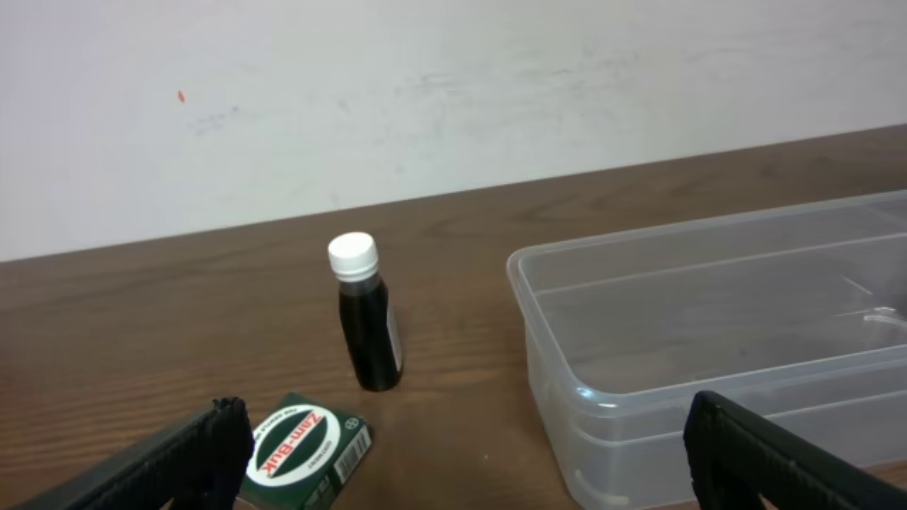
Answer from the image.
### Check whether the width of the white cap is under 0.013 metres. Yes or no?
No.

